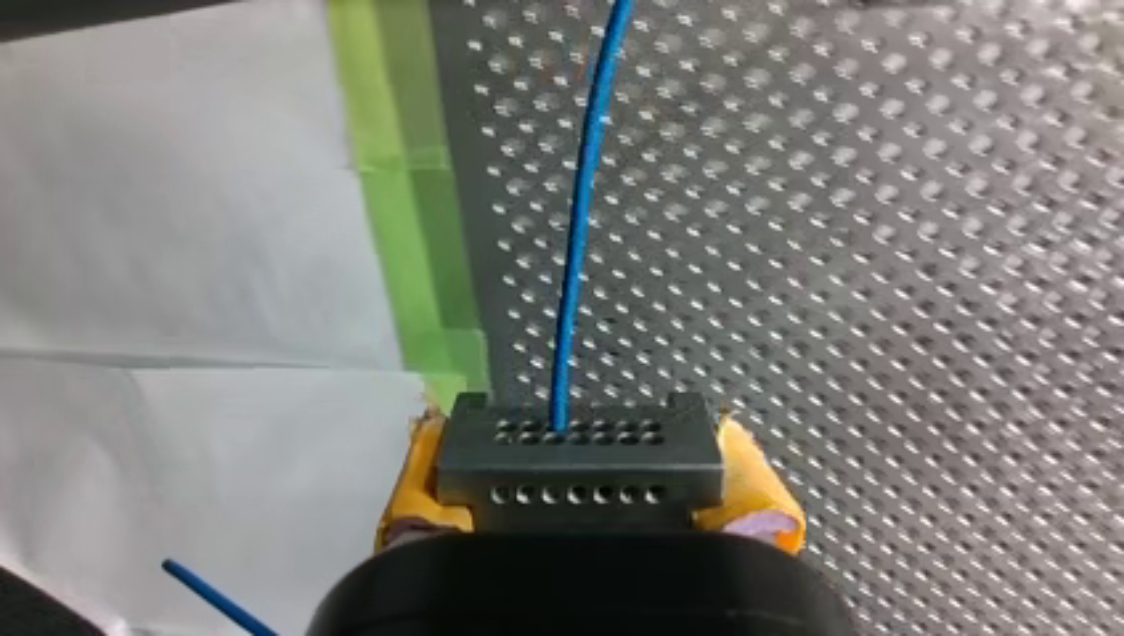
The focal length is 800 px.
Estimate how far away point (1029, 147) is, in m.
0.365
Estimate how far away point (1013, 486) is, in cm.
44.3
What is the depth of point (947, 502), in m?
0.451
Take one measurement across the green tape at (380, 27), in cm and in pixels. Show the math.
Real size ≈ 5.0 cm
Opposite edges: (367, 208), (455, 192)
Size in the image = √((455 - 367)² + (208 - 192)²) = 89 px
